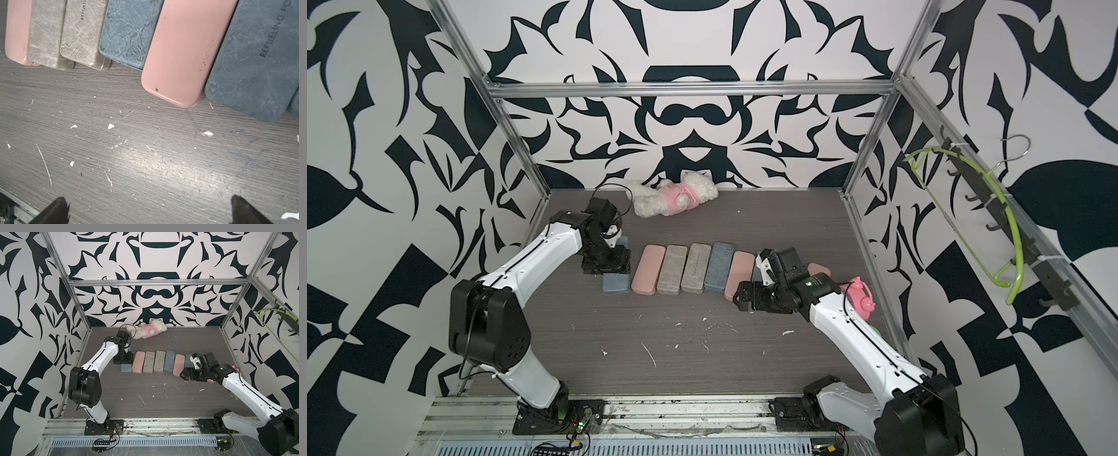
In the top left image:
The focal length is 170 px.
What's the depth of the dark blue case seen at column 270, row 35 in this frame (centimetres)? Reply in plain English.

The dark blue case seen at column 270, row 35 sits about 13.2 cm away.

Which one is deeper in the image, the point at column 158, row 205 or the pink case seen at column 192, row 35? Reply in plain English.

That would be the point at column 158, row 205.

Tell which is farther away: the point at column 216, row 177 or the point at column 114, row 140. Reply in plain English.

The point at column 114, row 140.

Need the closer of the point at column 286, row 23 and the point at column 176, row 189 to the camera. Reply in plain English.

The point at column 286, row 23.

